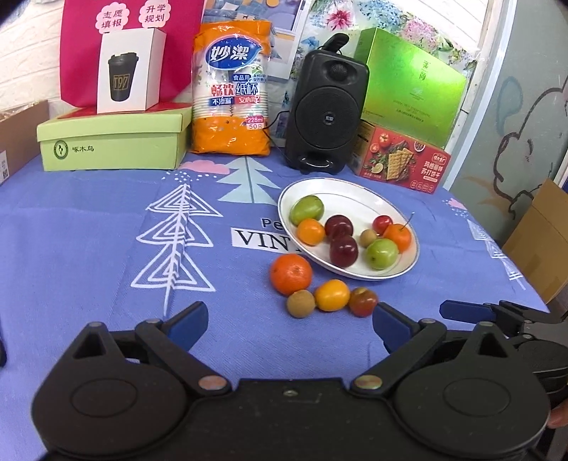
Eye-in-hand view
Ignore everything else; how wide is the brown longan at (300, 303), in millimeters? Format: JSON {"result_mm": 27}
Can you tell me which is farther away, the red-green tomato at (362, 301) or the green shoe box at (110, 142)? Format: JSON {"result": "green shoe box"}
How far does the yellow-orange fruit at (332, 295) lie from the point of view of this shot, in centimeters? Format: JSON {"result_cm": 24.1}
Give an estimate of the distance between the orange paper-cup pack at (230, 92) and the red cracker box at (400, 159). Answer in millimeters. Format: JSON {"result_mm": 352}
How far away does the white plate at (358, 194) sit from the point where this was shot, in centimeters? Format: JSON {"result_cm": 41.2}
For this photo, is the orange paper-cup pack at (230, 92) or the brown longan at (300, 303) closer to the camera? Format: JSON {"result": "brown longan"}
